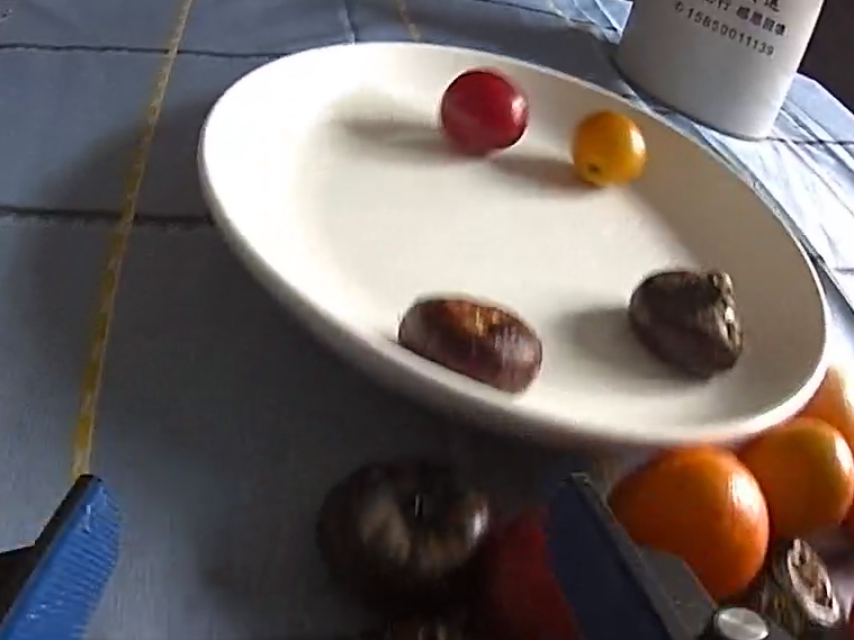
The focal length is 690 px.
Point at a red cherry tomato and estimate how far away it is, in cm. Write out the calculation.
Pixel: (482, 105)
Opposite edges: (452, 82), (513, 143)
Size in pixels = sqrt((513 - 452)**2 + (143 - 82)**2) = 86 px
Real size ~ 4.0 cm
Distance = focal length * real size / size in pixels = 690 * 4.0 / 86 = 32.1 cm
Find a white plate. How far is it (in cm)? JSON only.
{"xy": [338, 190], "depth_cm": 27.7}
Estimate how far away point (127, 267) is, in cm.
23.6
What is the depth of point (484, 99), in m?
0.299
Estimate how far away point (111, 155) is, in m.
0.287
